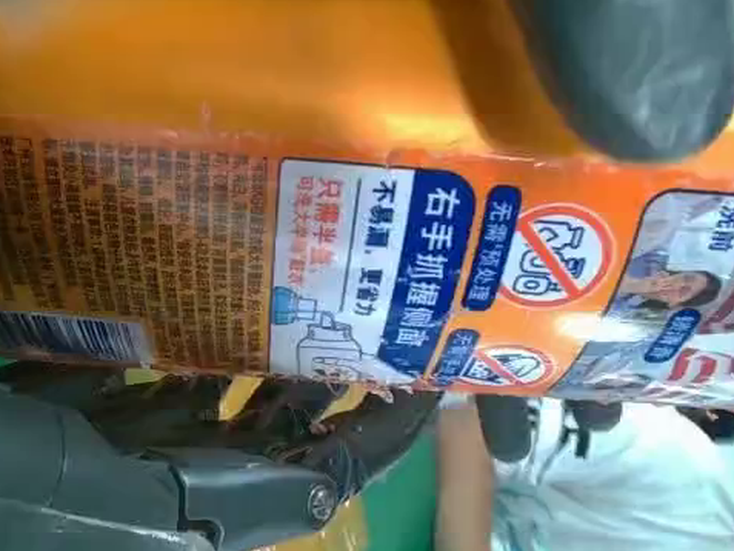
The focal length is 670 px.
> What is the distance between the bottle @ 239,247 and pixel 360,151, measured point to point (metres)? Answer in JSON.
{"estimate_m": 0.023}
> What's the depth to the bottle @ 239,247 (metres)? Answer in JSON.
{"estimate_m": 0.095}
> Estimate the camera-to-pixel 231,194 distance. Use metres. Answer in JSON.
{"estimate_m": 0.090}
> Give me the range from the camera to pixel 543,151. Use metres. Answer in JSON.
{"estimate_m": 0.090}
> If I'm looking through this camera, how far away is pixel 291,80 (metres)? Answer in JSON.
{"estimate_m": 0.085}
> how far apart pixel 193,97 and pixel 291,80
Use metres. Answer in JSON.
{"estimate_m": 0.013}
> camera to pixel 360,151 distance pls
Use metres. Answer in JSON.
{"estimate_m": 0.087}
